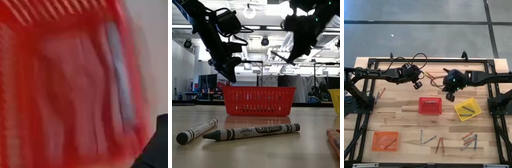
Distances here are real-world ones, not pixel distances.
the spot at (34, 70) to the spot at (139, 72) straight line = 8.7 cm
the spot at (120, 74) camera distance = 26.1 cm
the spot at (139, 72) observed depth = 26.6 cm
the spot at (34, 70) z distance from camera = 29.2 cm
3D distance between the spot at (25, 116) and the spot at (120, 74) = 8.2 cm
